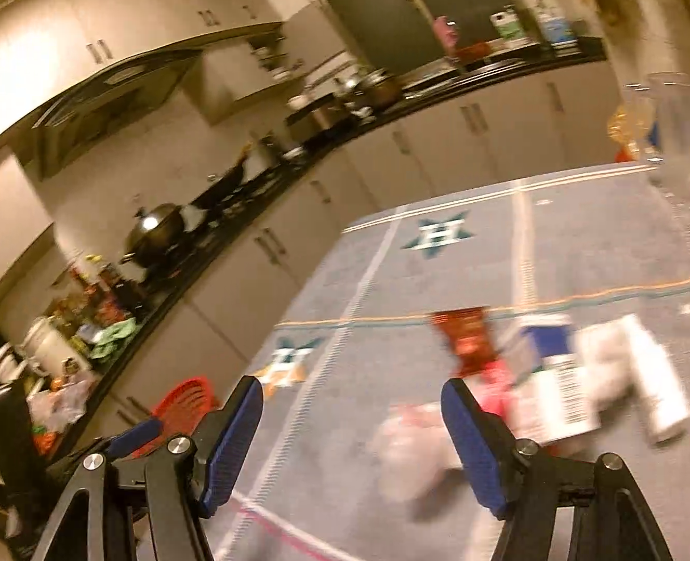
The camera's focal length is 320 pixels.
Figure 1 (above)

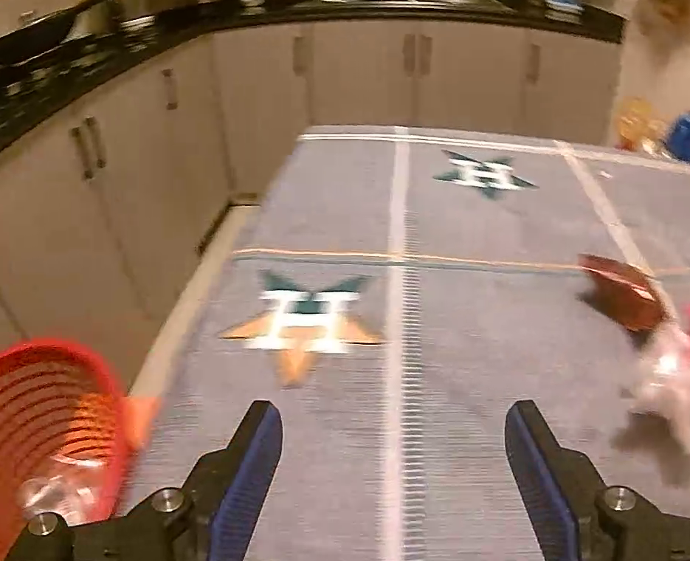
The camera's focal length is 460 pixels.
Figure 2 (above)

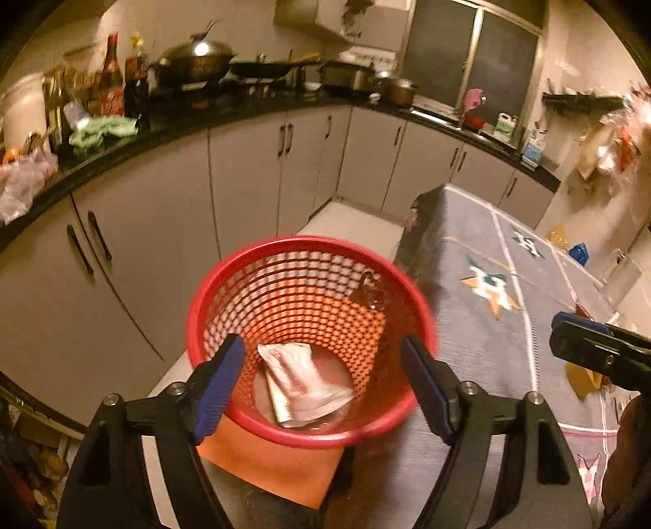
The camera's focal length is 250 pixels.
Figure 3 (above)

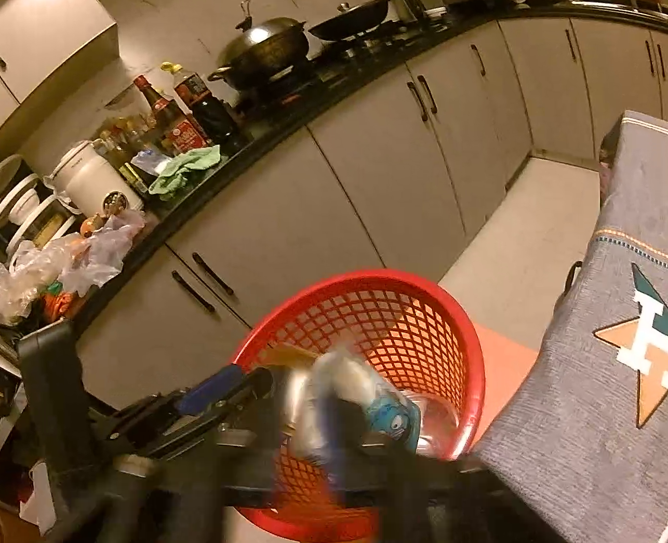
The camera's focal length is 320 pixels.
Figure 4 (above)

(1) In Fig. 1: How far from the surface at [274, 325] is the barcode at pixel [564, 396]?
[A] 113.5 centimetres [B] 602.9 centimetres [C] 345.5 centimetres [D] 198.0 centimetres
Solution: [A] 113.5 centimetres
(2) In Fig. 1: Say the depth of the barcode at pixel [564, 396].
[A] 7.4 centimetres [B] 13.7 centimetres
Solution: [B] 13.7 centimetres
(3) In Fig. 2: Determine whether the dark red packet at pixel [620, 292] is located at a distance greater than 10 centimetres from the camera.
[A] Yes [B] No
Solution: [A] Yes
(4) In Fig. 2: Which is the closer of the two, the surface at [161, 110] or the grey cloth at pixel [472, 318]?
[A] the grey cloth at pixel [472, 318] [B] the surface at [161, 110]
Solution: [A] the grey cloth at pixel [472, 318]
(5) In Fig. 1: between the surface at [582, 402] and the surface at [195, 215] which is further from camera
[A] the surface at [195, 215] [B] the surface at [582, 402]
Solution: [A] the surface at [195, 215]
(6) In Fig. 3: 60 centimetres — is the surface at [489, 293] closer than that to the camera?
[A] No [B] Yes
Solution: [B] Yes
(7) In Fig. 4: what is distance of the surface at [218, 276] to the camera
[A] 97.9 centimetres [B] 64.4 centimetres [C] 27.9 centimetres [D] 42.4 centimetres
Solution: [B] 64.4 centimetres
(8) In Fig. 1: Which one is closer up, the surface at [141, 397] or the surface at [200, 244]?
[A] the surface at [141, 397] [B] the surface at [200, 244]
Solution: [A] the surface at [141, 397]
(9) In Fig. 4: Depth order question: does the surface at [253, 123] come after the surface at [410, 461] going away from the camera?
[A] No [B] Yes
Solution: [B] Yes
